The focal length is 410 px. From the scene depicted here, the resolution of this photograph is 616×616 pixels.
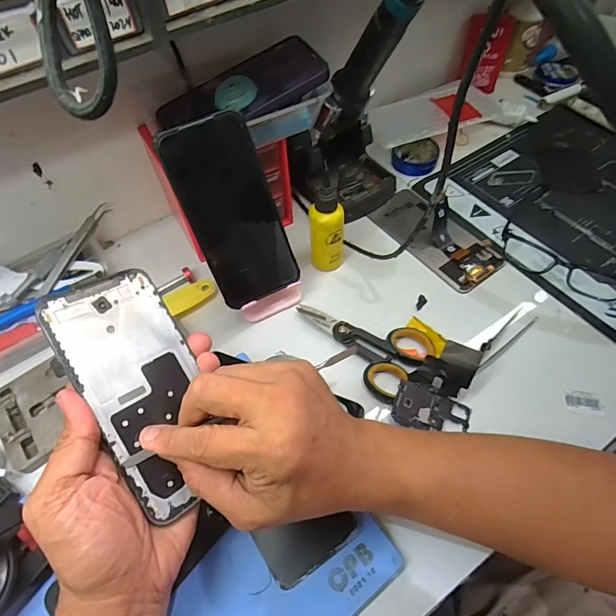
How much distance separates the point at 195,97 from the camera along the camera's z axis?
1.358 feet

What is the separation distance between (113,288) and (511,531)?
1.020ft

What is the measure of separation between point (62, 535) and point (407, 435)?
0.208 meters

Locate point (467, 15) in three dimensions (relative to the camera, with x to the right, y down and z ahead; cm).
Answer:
(22.1, -40.6, 57.0)

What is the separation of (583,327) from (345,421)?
0.291 metres

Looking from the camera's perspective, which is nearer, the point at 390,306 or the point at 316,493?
the point at 316,493

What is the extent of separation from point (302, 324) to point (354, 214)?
6.54 inches

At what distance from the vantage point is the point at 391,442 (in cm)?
27.3

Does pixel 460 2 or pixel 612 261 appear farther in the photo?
pixel 460 2

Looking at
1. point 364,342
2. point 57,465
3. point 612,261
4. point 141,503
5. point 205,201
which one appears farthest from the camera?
point 612,261

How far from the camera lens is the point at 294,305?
42.8 cm

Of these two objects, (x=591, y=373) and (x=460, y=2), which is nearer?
(x=591, y=373)

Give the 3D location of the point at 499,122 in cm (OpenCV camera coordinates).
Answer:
(27.6, -26.7, 59.2)

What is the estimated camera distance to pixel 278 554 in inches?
11.95

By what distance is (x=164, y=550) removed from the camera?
0.242m

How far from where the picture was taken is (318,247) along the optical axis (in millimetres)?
439

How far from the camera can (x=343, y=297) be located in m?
0.442

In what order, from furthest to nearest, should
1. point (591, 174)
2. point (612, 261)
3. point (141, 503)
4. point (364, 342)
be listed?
point (591, 174)
point (612, 261)
point (364, 342)
point (141, 503)

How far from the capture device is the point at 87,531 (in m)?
0.213

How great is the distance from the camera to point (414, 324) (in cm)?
41.0

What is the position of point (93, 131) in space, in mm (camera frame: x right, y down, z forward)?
(-214, -176, 410)

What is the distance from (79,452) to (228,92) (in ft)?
1.120

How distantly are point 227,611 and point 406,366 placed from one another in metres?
0.236
